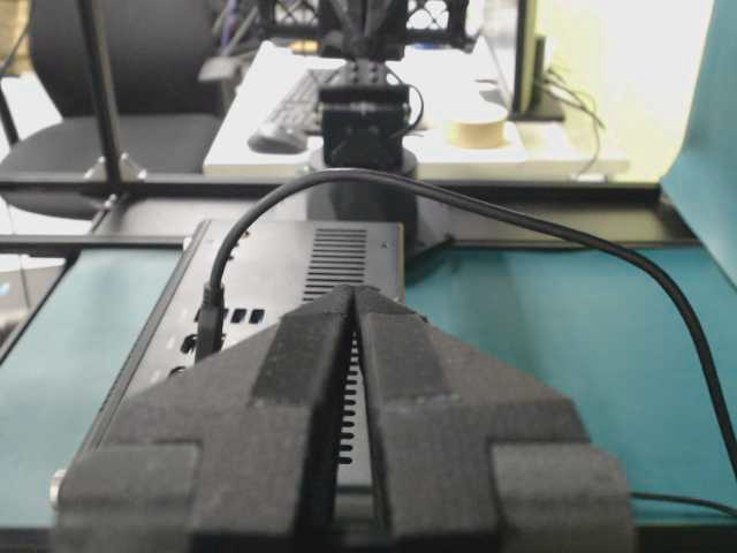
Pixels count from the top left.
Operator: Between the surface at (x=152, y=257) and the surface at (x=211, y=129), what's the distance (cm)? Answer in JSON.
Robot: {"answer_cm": 106}
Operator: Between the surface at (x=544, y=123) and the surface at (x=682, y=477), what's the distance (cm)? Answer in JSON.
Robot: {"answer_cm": 79}
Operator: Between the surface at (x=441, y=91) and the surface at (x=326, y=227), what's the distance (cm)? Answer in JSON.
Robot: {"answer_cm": 97}
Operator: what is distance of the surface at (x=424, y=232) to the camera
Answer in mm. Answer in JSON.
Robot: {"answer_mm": 790}
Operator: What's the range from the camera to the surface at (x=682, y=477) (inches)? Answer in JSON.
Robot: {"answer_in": 20}
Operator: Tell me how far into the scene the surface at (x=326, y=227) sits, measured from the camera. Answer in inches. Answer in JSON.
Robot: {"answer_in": 16}
